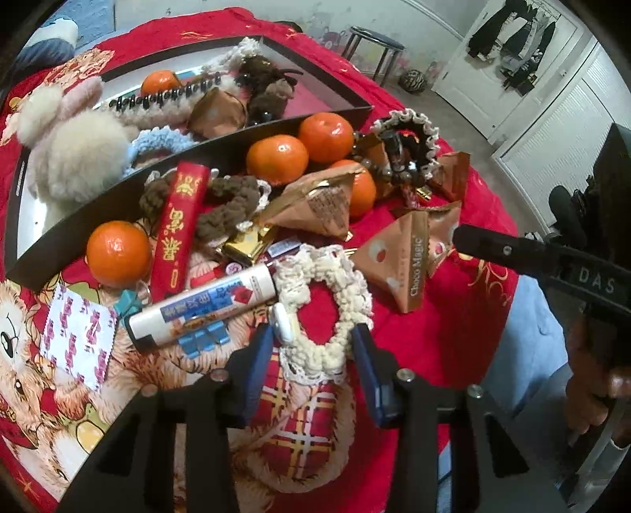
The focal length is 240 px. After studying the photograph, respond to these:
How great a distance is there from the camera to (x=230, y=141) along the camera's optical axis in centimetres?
12.7

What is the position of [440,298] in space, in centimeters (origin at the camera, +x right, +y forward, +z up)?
(8.9, 15.2, -2.3)

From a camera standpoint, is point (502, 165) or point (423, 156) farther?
point (502, 165)

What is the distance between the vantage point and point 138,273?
104 millimetres

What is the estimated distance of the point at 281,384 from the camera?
11.1cm

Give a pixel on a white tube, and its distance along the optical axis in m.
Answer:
(201, 311), 0.103 m

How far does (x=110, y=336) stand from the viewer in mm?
94

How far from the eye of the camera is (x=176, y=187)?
10.5 cm

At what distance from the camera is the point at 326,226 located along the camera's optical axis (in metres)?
0.14

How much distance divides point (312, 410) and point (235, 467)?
0.168 feet

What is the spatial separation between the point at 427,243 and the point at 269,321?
96mm

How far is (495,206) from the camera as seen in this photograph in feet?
0.78

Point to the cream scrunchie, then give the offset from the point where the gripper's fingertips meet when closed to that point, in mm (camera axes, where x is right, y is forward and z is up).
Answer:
(323, 311), offset (6, 1, 10)

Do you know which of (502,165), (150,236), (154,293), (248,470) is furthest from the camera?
(502,165)

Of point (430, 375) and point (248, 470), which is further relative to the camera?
point (430, 375)

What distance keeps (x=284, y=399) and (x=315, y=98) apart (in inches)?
10.58

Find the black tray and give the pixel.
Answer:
(79, 216)

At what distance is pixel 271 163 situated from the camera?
0.13 m

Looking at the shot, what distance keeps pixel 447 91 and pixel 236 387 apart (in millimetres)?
2991

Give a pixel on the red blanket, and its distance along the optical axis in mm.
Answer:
(453,335), 143 mm

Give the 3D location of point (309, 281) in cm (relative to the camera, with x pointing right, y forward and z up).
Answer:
(-0.2, 13.6, -0.8)
